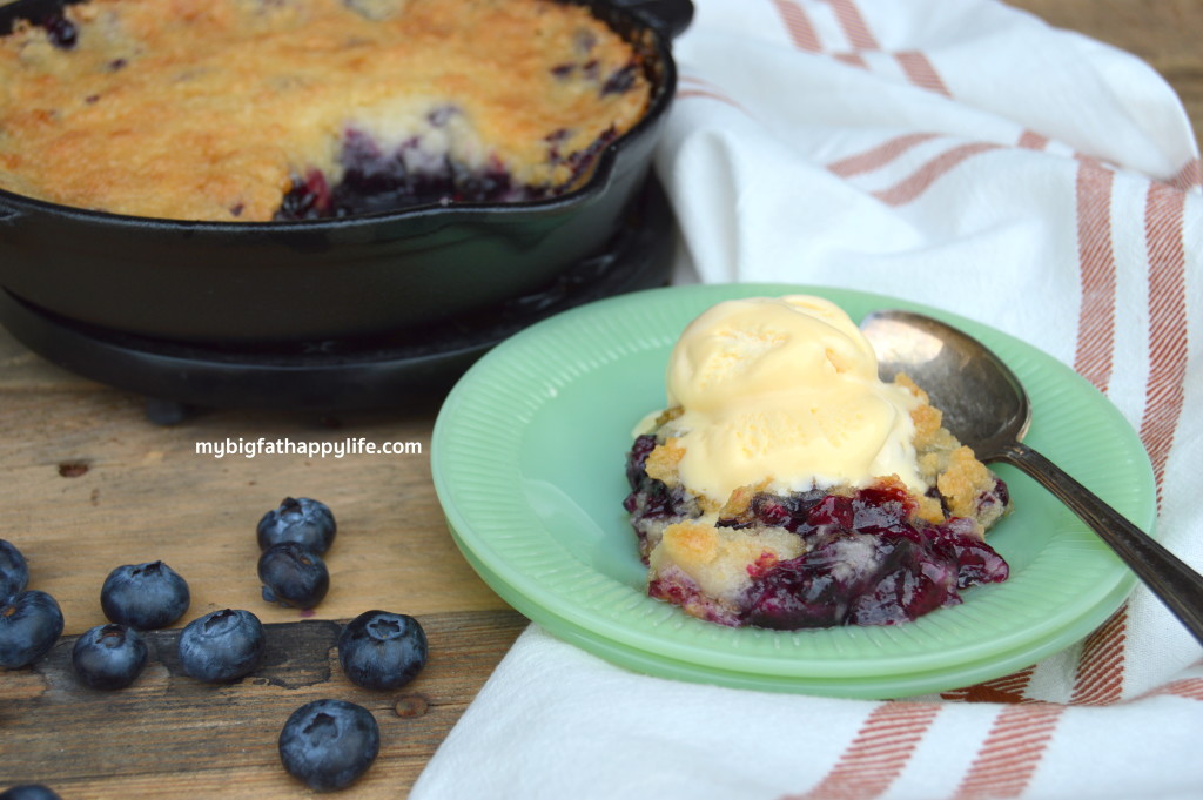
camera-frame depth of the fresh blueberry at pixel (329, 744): 36.5 centimetres
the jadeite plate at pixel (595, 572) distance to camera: 39.1 centimetres
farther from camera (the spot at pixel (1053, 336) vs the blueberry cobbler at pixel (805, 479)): the spot at pixel (1053, 336)
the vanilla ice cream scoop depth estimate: 40.8 centimetres
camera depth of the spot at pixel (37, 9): 55.3 centimetres
